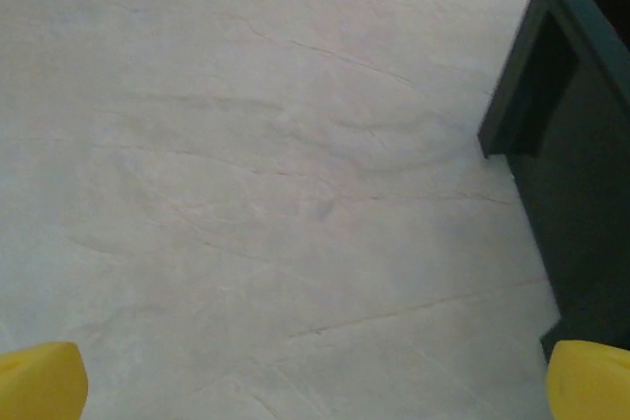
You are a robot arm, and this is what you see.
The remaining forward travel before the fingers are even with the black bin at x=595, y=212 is 5 cm.
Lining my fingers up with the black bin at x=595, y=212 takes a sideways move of 8 cm to the right.
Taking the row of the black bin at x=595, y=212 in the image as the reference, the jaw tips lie below it.
